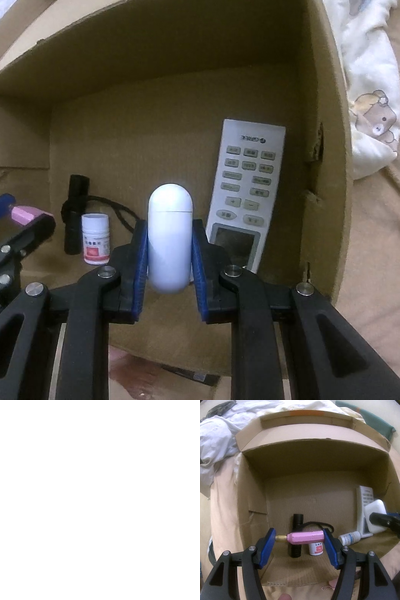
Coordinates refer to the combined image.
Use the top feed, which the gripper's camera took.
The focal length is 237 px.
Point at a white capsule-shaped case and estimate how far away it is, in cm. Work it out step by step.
Position in the image: (170, 242)
Edge pixels: (148, 238), (191, 238)
Apparent size = 191 − 148 = 43 px
Real size ≈ 2.0 cm
Depth = focal length × real size / apparent size = 237 × 2.0 / 43 = 11.0 cm
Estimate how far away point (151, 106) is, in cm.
20.6
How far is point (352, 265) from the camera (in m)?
0.13
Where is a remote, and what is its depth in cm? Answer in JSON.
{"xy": [245, 188], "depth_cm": 15.4}
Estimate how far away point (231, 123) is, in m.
0.16
